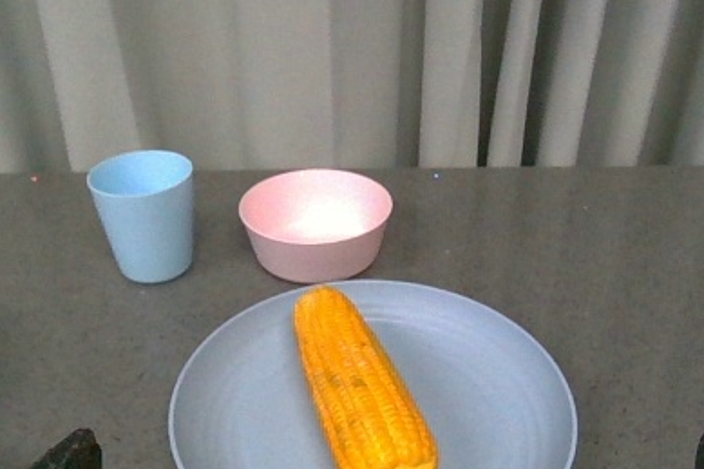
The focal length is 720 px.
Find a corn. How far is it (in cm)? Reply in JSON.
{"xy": [382, 446], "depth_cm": 35.1}
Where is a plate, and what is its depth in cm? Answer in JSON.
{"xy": [250, 451], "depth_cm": 39.9}
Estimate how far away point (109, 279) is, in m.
0.557
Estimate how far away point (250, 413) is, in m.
0.422
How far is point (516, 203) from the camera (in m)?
0.659
